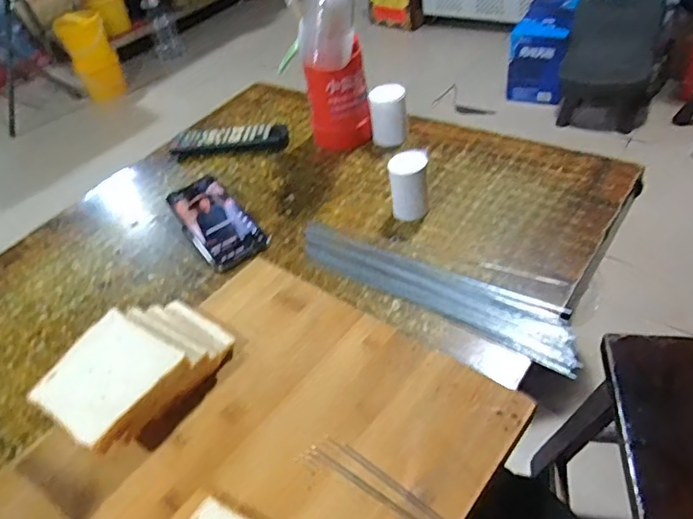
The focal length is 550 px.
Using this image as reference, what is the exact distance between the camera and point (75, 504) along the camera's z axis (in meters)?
0.448

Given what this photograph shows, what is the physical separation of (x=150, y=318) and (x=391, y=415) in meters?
0.248

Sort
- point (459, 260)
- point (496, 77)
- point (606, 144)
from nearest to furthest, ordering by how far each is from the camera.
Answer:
point (459, 260) → point (606, 144) → point (496, 77)

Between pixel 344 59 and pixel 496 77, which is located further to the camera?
pixel 496 77

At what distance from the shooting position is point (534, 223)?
638 millimetres

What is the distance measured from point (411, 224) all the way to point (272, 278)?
0.594ft

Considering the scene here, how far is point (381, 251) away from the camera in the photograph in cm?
63.7

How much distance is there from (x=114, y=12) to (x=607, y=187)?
94.22 inches

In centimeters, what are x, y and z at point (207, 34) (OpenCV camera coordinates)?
(-68.6, -110.9, 270.0)

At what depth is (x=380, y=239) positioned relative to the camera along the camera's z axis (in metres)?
0.653

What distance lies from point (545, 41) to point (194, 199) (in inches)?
52.80

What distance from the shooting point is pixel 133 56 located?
2445 millimetres

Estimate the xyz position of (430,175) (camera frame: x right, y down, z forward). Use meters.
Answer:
(0.110, -0.109, 0.715)

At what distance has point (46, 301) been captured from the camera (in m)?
0.653

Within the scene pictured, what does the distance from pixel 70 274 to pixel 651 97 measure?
1553 millimetres

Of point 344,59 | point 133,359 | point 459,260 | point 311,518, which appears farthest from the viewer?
point 344,59

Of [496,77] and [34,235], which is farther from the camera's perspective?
[496,77]

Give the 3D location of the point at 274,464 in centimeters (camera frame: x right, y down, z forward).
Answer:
(-5.9, 16.8, 44.8)

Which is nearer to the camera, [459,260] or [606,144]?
[459,260]

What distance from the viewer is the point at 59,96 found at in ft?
7.693

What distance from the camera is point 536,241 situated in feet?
1.998

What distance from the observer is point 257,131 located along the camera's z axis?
82.3cm

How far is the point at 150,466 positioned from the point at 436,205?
1.416 ft
